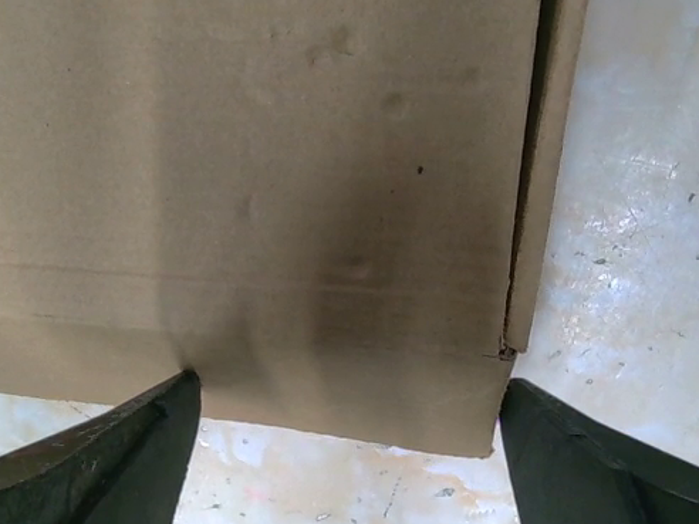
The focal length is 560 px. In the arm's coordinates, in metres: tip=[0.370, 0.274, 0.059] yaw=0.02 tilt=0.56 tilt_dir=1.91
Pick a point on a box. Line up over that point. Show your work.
Box: pixel (267, 183)
Spot straight below the gripper: (344, 395)
Error right in the image ≈ -0.017 m
Error up in the image ≈ 0.055 m
Image right, in the arm's axes = (cos(yaw), sin(yaw)) = (cos(0.02), sin(0.02)) = (1.000, 0.020)
Image up, in the arm's axes = (-sin(yaw), cos(yaw)) = (-0.020, 1.000)
Move = error right × image right + error up × image up = -0.017 × (1.000, 0.020) + 0.055 × (-0.020, 1.000) = (-0.018, 0.055) m
Goal = tip + move = (0.370, 0.274) + (-0.018, 0.055) = (0.352, 0.329) m
Distance to move = √((-0.018)² + 0.055²) = 0.058 m
Lined up before moving (within 0.02 m)? 0.058 ≥ 0.02, so no
